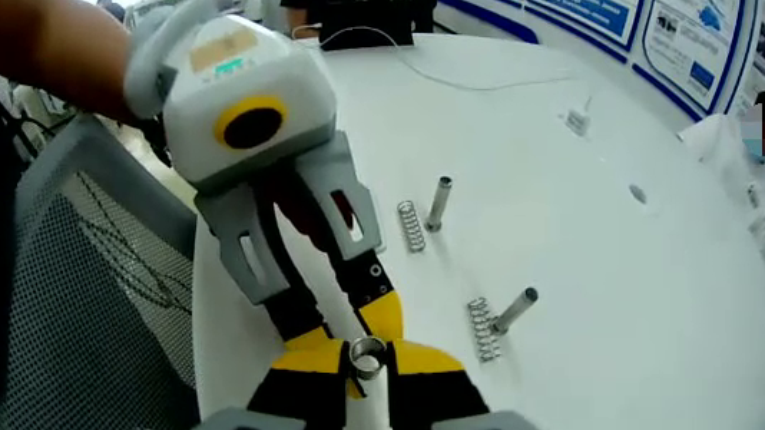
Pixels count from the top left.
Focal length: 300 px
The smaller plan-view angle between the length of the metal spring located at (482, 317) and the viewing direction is 13 deg.
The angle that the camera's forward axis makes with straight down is 41 deg.
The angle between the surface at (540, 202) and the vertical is 90 deg.
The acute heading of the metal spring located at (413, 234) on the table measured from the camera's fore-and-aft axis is 17 deg.
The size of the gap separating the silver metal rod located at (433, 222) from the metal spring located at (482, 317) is 3.1 in.
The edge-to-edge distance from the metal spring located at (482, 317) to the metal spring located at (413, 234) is 2.6 in.
